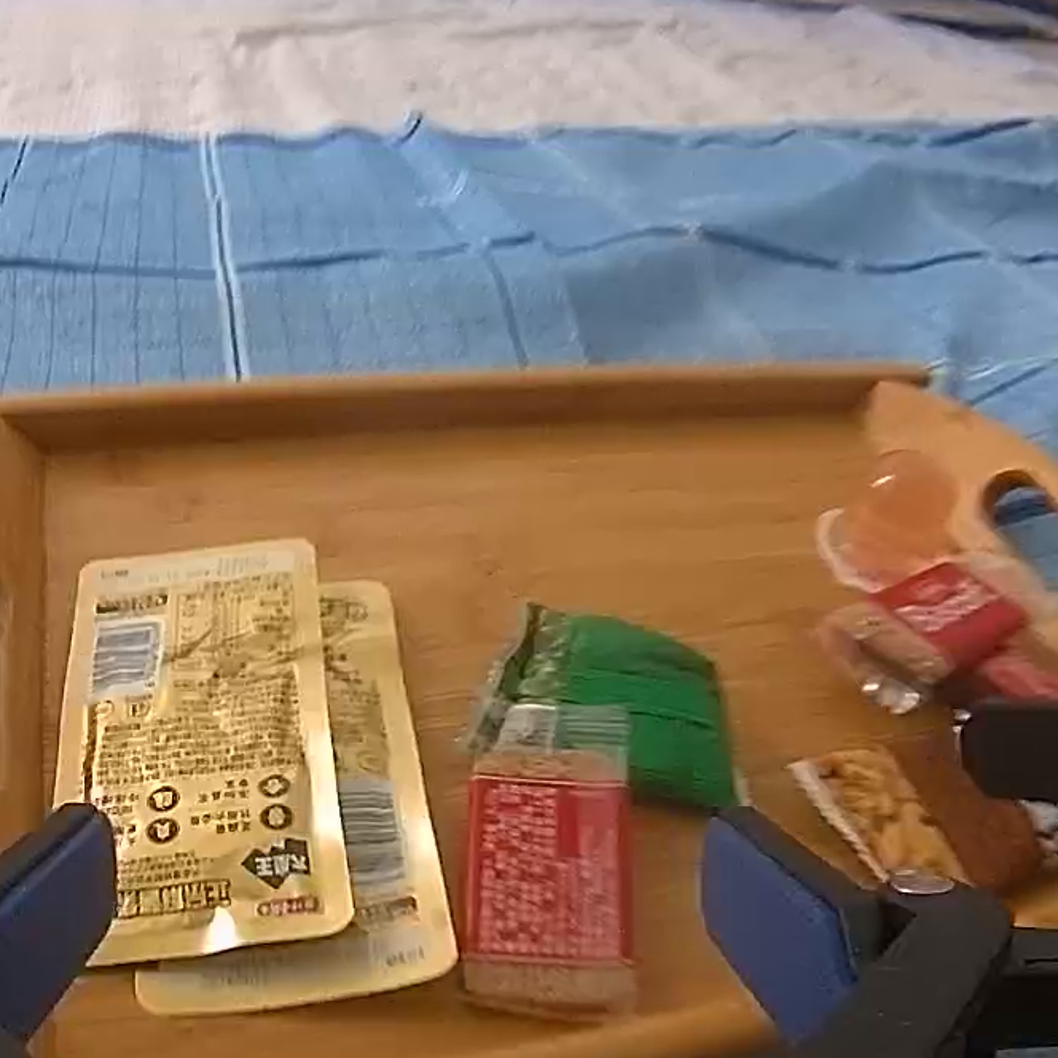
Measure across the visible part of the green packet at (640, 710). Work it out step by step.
Real span ≈ 5.8 cm
Opposite edges: (490, 671), (726, 733)
Span in pixels = √((726 − 490)² + (733 − 671)²) = 244 px
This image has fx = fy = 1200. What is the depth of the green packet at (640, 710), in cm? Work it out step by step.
Depth = focal length × real span ÷ span in pixels = 1200 × 5.8 ÷ 244 = 28.5 cm
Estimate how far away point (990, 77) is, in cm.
100.4
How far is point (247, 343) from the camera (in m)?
0.44
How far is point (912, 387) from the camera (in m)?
0.42
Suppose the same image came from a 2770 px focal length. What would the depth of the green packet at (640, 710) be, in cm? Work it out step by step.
Depth = focal length × real span ÷ span in pixels = 2770 × 5.8 ÷ 244 = 65.8 cm
